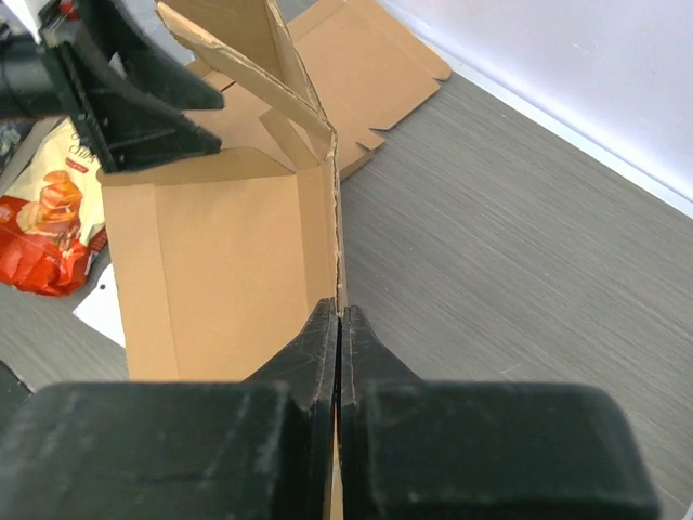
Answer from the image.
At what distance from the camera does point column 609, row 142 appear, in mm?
Approximately 587 millimeters.
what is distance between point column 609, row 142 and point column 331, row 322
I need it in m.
Approximately 0.623 meters.
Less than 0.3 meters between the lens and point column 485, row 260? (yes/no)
No.
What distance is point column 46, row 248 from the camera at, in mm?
Approximately 534 millimeters.
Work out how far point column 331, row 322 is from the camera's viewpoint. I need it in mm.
Approximately 120 millimeters.
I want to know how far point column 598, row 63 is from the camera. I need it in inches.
Approximately 20.4 inches.
